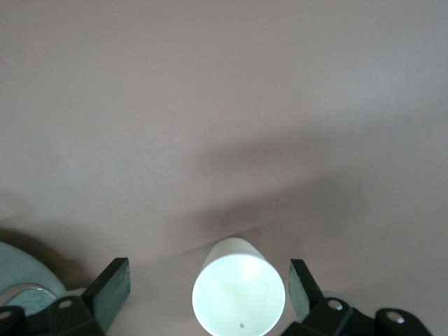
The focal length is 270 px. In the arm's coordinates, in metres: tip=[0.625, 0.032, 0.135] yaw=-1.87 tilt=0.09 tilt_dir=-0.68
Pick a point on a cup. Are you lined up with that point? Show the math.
Cup: pixel (239, 290)
Spot straight below the gripper: (213, 226)
Offset right in the image ≈ 0.023 m
Offset up in the image ≈ -0.043 m
Image right, in the arm's axes = (cos(yaw), sin(yaw)) = (cos(-1.87), sin(-1.87)) = (-0.295, -0.956)
Image up, in the arm's axes = (-sin(yaw), cos(yaw)) = (0.956, -0.295)
Move = offset right * image right + offset up * image up = 0.023 * (-0.295, -0.956) + (-0.043) * (0.956, -0.295) = (-0.048, -0.009) m
Target = tip + move = (0.625, 0.032) + (-0.048, -0.009) = (0.577, 0.023) m
Distance to move = sqrt((-0.048)^2 + (-0.009)^2) = 0.049 m
Lined up (within 0.02 m)? 0.049 >= 0.02, so no
